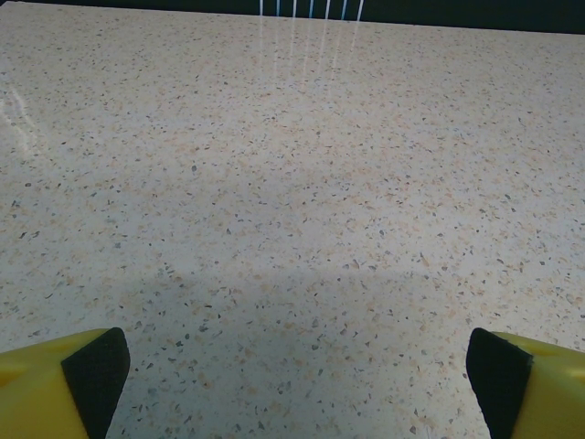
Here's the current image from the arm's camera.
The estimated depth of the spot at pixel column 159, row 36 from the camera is 0.35 m.
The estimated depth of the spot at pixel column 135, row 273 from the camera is 0.18 m.
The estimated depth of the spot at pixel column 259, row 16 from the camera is 0.39 m.
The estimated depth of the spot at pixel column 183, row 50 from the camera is 0.33 m.
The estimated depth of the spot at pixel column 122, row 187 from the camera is 0.22 m.
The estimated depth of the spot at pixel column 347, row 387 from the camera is 0.16 m.
